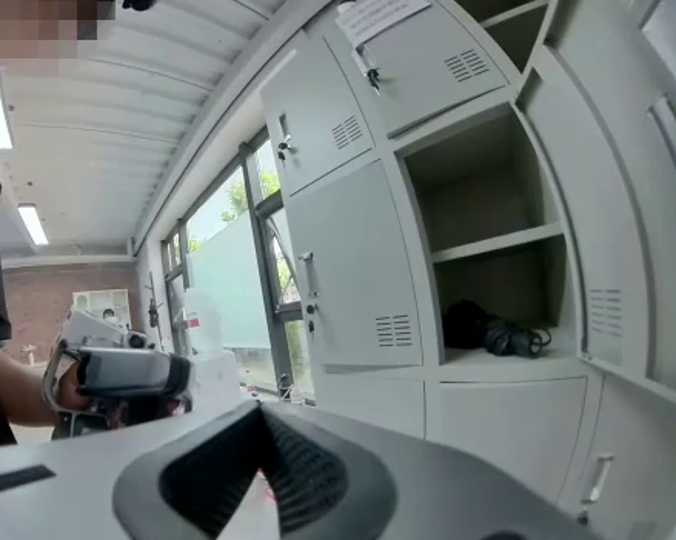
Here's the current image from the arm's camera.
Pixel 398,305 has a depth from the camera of 0.48 m.
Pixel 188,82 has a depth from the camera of 1.35 m.
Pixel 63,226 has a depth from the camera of 1.97 m.
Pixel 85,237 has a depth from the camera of 2.53 m.
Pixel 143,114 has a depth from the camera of 1.39 m.
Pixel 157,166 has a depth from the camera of 2.08 m.
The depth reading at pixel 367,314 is 0.51 m.
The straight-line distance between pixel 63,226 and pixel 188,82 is 3.12 m.
